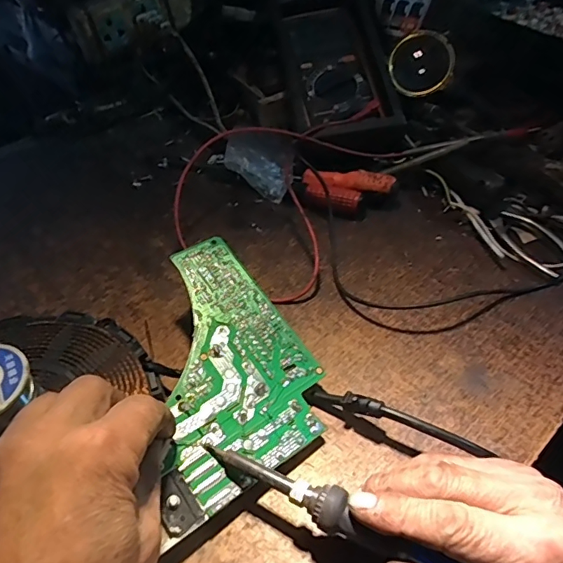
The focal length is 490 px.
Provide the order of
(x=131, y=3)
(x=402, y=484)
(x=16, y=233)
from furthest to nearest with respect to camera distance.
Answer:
(x=131, y=3), (x=16, y=233), (x=402, y=484)

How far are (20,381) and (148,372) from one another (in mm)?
82

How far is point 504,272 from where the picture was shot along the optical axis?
1.381 ft

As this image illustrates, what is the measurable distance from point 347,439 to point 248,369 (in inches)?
3.07

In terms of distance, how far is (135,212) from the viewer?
0.49 m

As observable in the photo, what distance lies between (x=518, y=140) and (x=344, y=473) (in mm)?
369

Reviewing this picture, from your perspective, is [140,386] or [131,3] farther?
[131,3]

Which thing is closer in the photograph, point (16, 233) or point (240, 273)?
point (240, 273)

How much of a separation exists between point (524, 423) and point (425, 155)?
0.28m

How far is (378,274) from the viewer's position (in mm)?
420

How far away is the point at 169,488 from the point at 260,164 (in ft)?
0.94

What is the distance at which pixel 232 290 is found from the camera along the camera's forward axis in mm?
350

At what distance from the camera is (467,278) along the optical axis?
41.5 cm

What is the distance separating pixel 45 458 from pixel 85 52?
504 mm

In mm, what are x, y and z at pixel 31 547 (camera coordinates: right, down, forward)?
(-90, 96, 176)

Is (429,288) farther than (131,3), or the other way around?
(131,3)

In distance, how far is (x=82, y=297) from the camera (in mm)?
407

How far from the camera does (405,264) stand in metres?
0.43

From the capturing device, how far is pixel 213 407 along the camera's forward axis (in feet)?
0.99

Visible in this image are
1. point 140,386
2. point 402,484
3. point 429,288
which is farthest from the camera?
point 429,288

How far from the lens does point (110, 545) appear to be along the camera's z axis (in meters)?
0.19

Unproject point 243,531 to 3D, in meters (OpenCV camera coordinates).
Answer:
(-0.022, 0.142, 0.276)

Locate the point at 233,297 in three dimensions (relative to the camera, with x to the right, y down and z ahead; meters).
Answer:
(-0.034, 0.011, 0.347)
